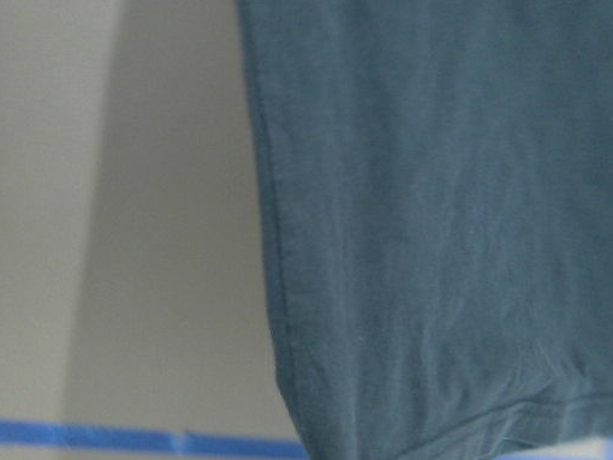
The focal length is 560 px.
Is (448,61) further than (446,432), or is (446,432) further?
(448,61)

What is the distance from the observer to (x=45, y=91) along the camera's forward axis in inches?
8.68

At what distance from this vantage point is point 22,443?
0.222 metres

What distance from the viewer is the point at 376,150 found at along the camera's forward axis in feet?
0.771

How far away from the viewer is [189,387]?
240mm

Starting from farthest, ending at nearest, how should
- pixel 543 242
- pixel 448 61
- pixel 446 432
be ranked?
pixel 543 242, pixel 448 61, pixel 446 432

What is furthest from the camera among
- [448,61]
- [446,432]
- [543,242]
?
[543,242]

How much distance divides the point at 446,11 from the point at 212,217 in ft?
0.447

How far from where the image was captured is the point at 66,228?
0.736 feet

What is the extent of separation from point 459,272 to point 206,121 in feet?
0.418

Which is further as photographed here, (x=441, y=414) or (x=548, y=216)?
(x=548, y=216)

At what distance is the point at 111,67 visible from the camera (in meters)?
0.227

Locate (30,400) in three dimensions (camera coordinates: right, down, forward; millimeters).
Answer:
(-112, 69, 222)

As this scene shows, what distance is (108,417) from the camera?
23.1cm

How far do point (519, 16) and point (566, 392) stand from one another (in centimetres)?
17.6

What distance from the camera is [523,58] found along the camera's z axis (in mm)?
265

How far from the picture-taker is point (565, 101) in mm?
272

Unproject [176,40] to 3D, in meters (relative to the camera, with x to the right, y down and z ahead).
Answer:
(-0.054, -0.078, 0.233)

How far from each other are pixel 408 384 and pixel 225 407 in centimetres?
8.2

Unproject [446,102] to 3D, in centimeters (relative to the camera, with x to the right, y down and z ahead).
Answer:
(6.2, -5.6, 25.0)

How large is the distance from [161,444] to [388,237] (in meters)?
0.132

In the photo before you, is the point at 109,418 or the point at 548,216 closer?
the point at 109,418

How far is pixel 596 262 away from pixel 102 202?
9.20 inches
